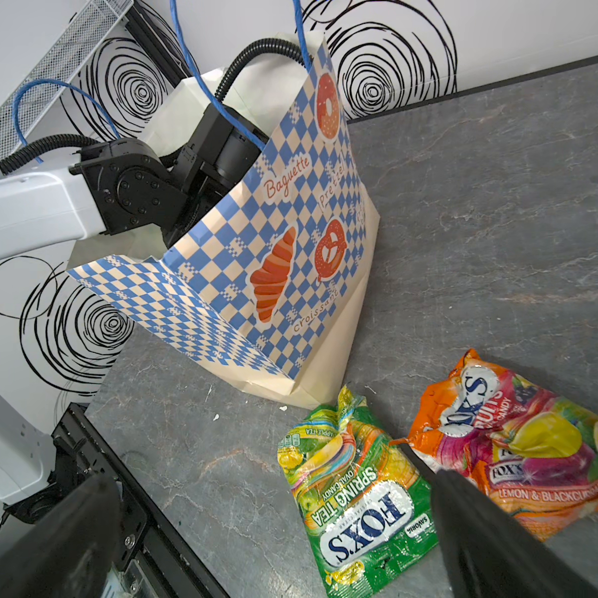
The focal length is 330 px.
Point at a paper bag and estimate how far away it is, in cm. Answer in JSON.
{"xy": [252, 295], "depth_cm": 25.3}
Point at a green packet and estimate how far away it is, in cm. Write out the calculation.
Location: (359, 489)
Edges: (306, 530), (405, 456)
Size in pixels = √((405 − 306)² + (530 − 456)²) = 124 px
Physical size ≈ 11.1 cm
Distance = focal length × physical size ÷ size in pixels = 330 × 11.1 ÷ 124 = 29.5 cm
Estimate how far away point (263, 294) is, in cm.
25.9
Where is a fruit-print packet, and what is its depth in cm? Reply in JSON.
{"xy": [551, 462], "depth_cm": 22.7}
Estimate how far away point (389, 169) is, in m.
0.532
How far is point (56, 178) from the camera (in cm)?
25.6
